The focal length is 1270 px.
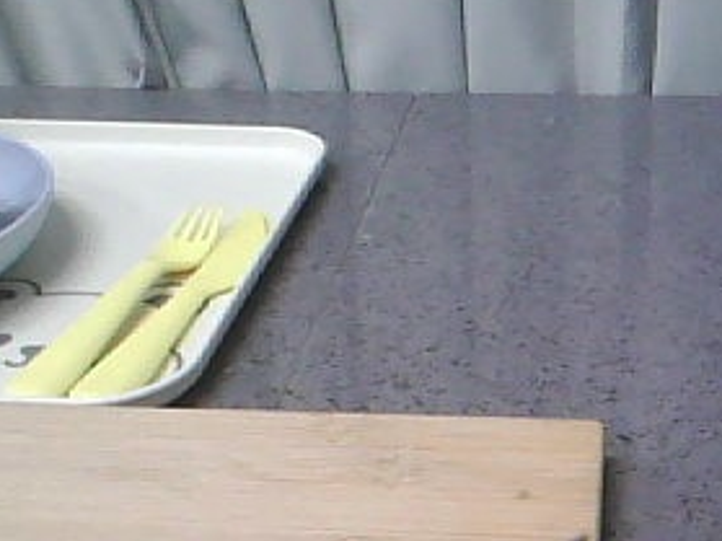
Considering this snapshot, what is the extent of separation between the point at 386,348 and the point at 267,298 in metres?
0.07

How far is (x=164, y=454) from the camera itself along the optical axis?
407 mm

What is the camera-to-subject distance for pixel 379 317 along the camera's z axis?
514mm

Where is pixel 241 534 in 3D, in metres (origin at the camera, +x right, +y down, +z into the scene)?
(-0.034, 0.075, 0.366)

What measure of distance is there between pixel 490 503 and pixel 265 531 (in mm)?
65

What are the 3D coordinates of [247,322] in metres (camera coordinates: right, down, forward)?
(-0.045, 0.021, 0.517)

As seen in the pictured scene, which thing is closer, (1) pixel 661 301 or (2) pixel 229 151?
(1) pixel 661 301

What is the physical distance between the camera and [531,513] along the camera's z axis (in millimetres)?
363

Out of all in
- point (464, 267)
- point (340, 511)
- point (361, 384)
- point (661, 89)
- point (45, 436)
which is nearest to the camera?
point (340, 511)

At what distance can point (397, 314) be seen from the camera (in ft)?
1.69

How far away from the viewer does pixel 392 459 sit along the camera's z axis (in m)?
0.39

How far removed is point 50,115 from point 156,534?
43.9 cm

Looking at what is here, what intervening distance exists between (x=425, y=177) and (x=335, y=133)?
0.274 ft

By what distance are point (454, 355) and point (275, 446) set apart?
0.10m

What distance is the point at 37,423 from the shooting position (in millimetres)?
429

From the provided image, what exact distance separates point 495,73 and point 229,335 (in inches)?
11.94

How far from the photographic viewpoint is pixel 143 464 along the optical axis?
0.40 meters

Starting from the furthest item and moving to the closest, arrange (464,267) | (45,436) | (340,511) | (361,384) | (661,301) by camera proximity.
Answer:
(464,267)
(661,301)
(361,384)
(45,436)
(340,511)

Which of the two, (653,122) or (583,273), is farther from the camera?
(653,122)

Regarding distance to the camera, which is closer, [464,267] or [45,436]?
[45,436]

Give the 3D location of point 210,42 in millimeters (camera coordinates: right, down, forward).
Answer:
(-85, -132, 771)

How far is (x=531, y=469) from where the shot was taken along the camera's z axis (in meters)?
0.38

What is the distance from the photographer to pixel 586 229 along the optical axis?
57.7cm
